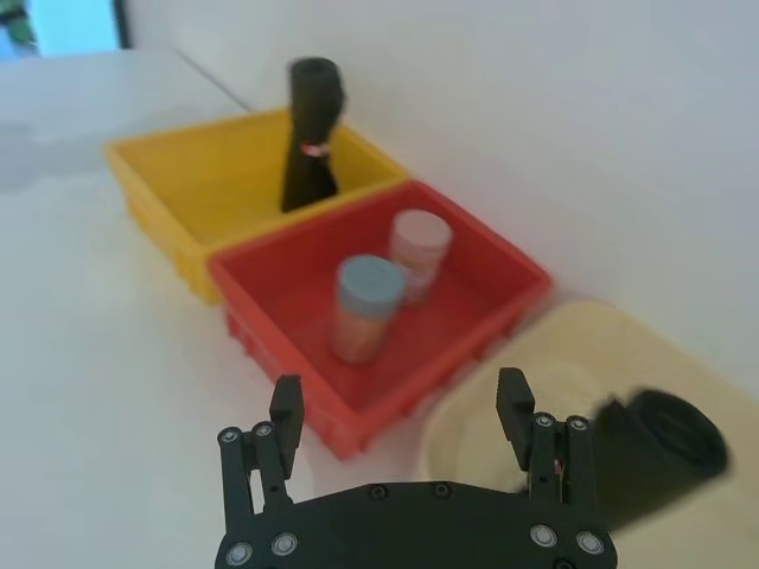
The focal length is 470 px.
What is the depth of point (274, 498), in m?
0.13
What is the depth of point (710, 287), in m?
0.34
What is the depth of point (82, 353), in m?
0.36
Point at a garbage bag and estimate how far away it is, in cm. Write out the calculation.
Pixel: (664, 456)
Edges: (630, 396), (674, 498)
Size in pixels = √((674 - 630)² + (498 - 396)²) = 111 px
Actual size ≈ 4.8 cm
Depth = focal length · actual size / size in pixels = 470 · 4.8 / 111 = 20.3 cm
